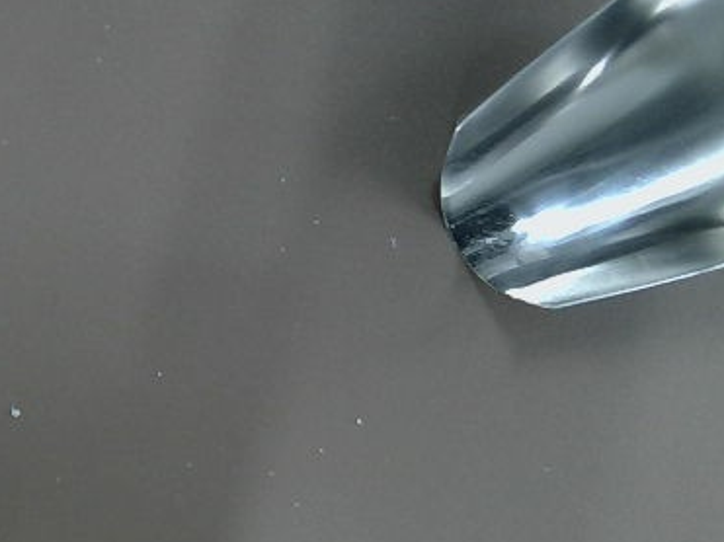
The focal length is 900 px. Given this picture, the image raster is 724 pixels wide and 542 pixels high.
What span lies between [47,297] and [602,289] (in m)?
0.189

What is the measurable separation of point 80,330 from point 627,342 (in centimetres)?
18.9

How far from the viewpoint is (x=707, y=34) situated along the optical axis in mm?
311

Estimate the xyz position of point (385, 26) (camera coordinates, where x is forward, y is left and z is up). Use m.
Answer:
(0.322, -0.008, 0.086)

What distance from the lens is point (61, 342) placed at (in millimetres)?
305

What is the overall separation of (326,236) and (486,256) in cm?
5.5

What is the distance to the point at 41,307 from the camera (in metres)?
0.305

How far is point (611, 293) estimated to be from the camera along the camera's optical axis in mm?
311

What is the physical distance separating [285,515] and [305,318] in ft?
0.224

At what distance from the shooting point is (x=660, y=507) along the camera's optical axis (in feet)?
1.041

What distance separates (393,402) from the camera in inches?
12.30

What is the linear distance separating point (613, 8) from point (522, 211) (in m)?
0.073

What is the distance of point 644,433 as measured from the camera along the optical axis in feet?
1.046

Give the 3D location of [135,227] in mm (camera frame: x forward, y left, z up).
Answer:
(310, 79, 15)

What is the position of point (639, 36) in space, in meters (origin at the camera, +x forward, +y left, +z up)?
(0.312, -0.090, 0.077)

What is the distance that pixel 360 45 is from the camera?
1.054 feet

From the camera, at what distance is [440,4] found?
0.325 m

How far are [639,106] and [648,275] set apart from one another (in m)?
0.056
